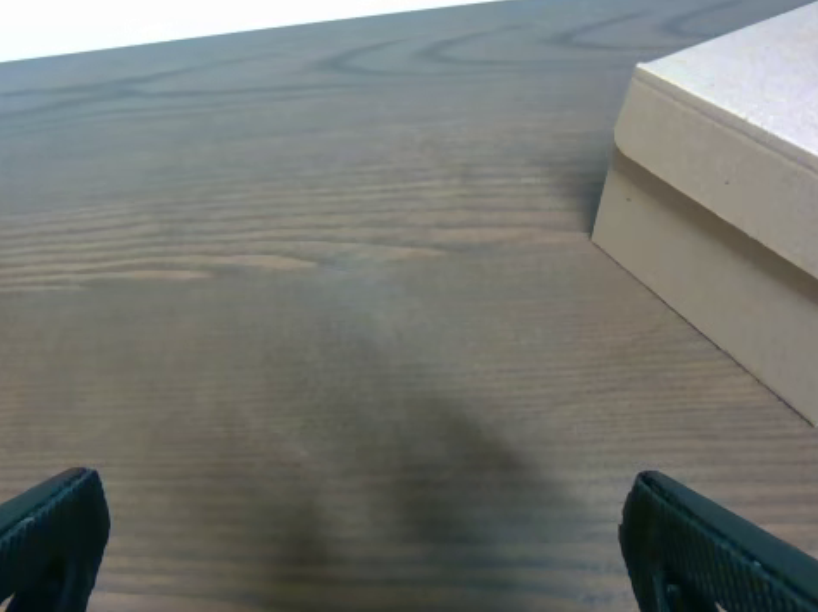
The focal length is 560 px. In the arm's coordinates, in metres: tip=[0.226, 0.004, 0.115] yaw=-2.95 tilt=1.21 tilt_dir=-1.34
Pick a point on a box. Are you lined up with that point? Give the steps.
Box: pixel (753, 214)
Going straight down, the gripper lands: below the image
Gap right in the image ≈ 0.143 m
Gap up in the image ≈ 0.127 m
Image right, in the arm's axes = (cos(yaw), sin(yaw)) = (cos(-2.95), sin(-2.95)) = (-0.982, -0.190)
Image up, in the arm's axes = (-sin(yaw), cos(yaw)) = (0.190, -0.982)
Move = gap right × image right + gap up × image up = 0.143 × (-0.982, -0.190) + 0.127 × (0.190, -0.982) = (-0.116, -0.152) m
New position = tip + move = (0.226, 0.004) + (-0.116, -0.152) = (0.110, -0.148) m
Length of the move = √((-0.116)² + (-0.152)²) = 0.191 m
Lined up (within 0.02 m)? 0.191 ≥ 0.02, so no
